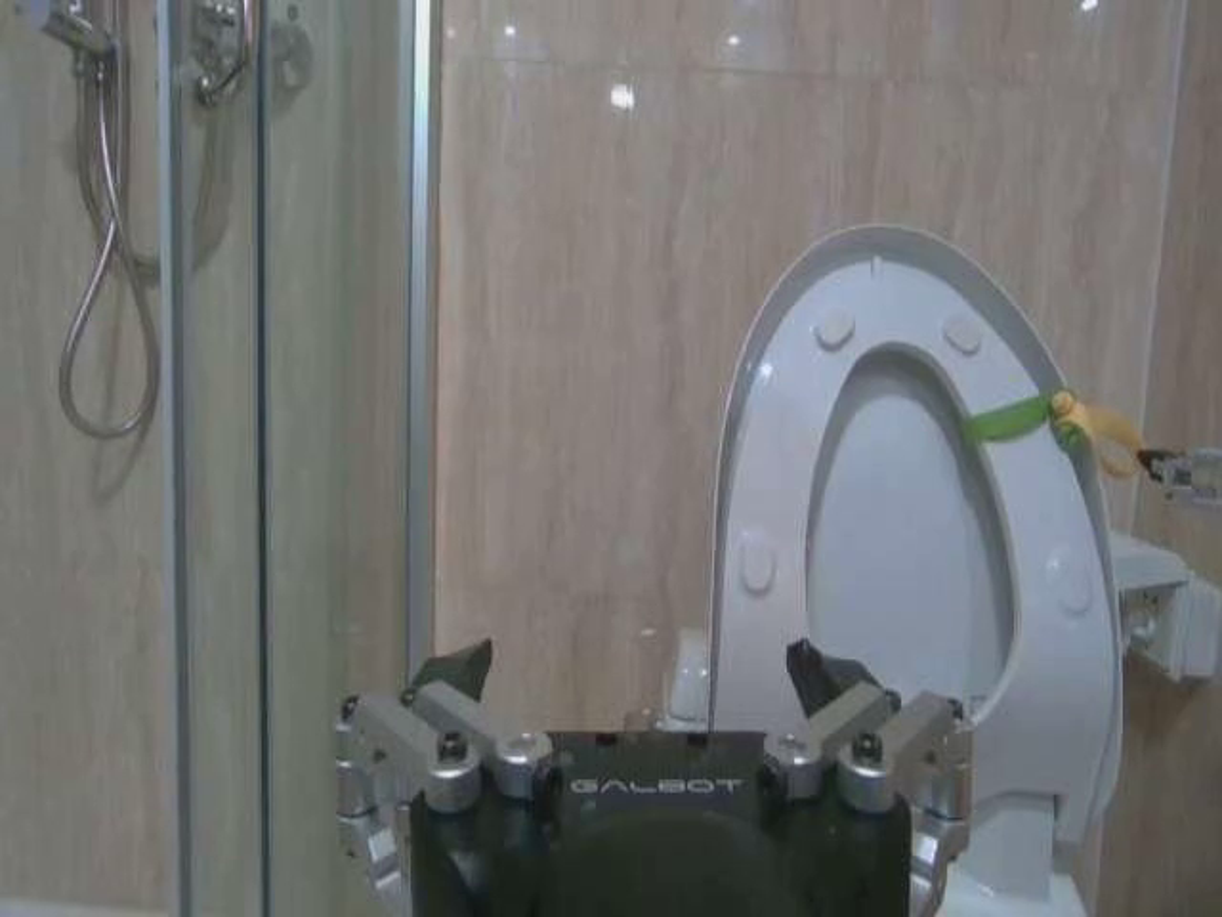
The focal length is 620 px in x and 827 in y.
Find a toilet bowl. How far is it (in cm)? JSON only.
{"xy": [940, 558], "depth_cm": 67.2}
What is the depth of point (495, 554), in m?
1.001
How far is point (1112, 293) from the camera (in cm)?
94.4
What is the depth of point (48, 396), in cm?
97.8
